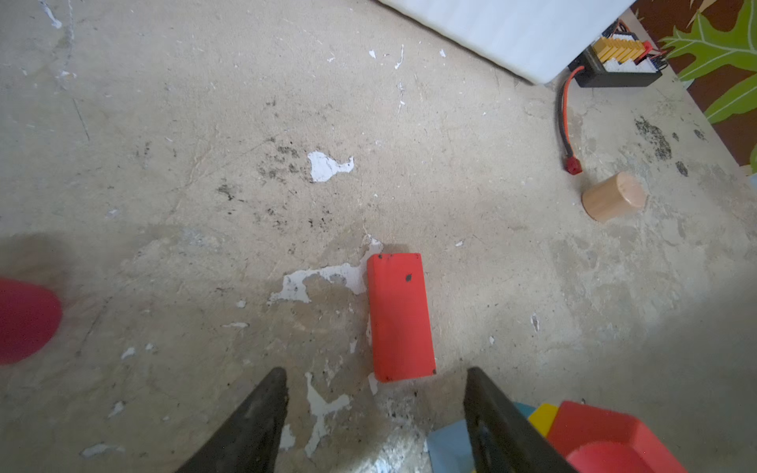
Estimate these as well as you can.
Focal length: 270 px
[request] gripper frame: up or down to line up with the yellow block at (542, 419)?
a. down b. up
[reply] a.
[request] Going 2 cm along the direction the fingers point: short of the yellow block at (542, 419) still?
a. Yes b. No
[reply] b.
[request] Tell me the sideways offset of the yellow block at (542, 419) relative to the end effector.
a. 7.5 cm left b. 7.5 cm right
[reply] b.
